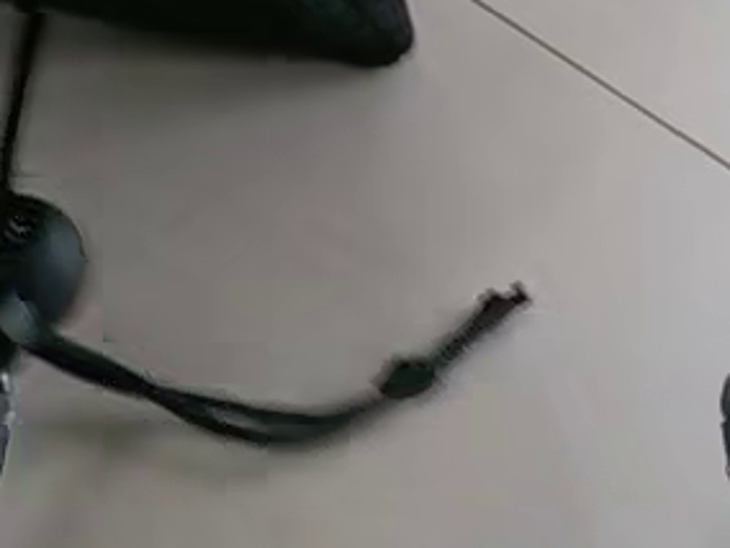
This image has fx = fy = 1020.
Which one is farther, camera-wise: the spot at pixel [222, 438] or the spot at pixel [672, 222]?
the spot at pixel [672, 222]
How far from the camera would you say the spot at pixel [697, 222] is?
approx. 22.7 cm
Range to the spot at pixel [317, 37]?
approx. 22.0 cm
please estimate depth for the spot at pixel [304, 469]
approx. 15.6 cm
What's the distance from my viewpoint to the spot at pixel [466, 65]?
approx. 24.6 cm
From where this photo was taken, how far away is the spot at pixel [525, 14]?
approx. 26.7 cm
